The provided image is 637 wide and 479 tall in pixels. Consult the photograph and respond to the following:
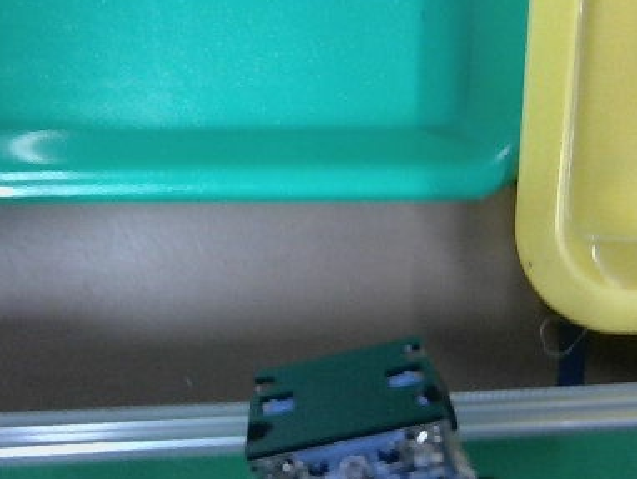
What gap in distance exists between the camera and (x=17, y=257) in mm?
273

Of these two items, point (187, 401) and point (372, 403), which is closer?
point (372, 403)

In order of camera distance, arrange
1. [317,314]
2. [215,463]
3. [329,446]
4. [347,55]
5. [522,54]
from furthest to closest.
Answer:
[317,314]
[347,55]
[522,54]
[215,463]
[329,446]

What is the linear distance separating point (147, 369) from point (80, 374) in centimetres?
2.5

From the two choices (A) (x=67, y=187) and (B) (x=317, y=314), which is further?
(B) (x=317, y=314)

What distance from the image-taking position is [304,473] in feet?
0.443

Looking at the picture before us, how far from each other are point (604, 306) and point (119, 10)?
0.183 metres

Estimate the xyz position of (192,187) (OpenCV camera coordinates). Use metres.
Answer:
(-0.039, -0.016, 0.242)

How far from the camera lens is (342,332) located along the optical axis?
0.281m

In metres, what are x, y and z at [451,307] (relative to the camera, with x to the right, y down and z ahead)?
(0.048, 0.025, 0.280)

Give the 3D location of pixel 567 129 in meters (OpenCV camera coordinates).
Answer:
(0.076, -0.033, 0.237)

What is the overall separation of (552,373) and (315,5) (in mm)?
156

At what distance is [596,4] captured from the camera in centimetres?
25.5

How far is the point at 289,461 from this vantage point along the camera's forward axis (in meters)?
0.137

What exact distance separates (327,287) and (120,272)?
7.4 cm

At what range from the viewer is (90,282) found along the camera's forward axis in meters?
0.275

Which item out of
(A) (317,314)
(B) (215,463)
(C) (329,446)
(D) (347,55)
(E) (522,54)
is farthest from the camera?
(A) (317,314)

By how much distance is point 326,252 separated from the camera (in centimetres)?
27.5

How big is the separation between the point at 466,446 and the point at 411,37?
131mm

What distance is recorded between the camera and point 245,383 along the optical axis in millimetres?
285

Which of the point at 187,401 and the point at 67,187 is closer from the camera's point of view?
the point at 67,187

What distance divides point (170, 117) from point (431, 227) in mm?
97

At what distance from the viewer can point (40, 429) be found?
0.227 meters
